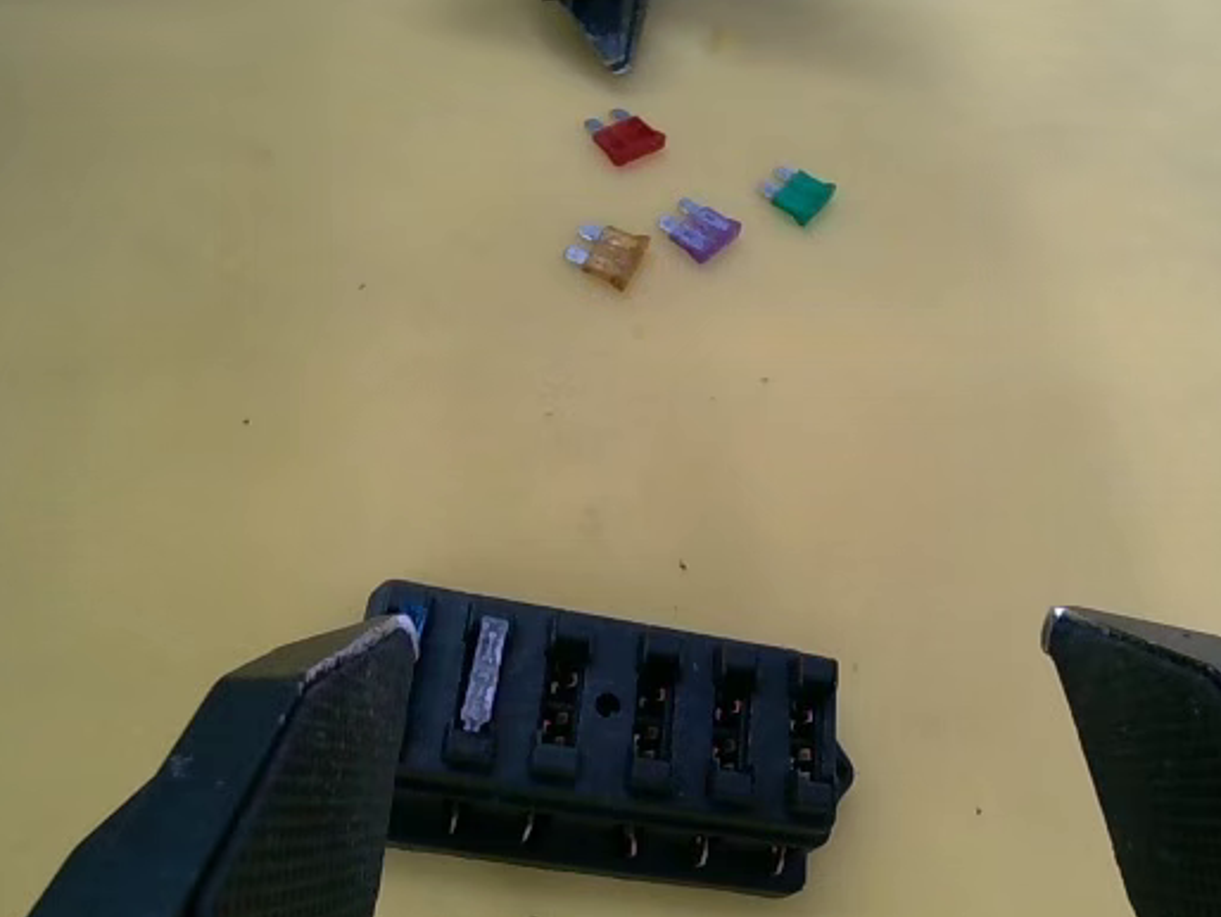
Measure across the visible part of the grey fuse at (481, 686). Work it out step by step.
Real size ≈ 2.1 cm
Opposite edges: (472, 730), (496, 618)
Size in the image = √((496 − 472)² + (730 − 618)²) = 115 px
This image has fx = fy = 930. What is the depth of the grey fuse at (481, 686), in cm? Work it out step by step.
Distance from the camera = focal length × real size / size in the image = 930 × 2.1 / 115 = 17.0 cm
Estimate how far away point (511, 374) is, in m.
0.226
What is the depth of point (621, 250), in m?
0.247
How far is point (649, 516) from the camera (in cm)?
22.0
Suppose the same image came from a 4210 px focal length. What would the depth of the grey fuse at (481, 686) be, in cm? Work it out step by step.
Distance from the camera = focal length × real size / size in the image = 4210 × 2.1 / 115 = 76.9 cm
